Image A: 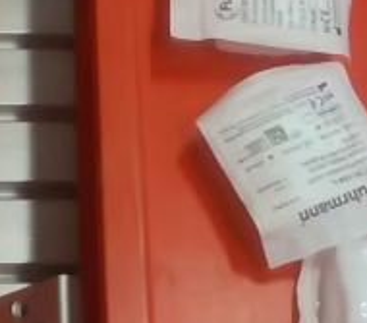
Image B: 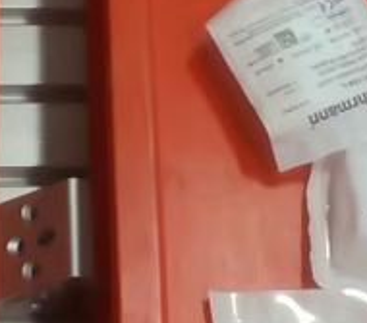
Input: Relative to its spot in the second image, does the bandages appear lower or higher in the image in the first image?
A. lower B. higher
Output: A
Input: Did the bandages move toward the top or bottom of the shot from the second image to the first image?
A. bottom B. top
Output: A
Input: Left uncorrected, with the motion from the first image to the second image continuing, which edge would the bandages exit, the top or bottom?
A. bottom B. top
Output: B
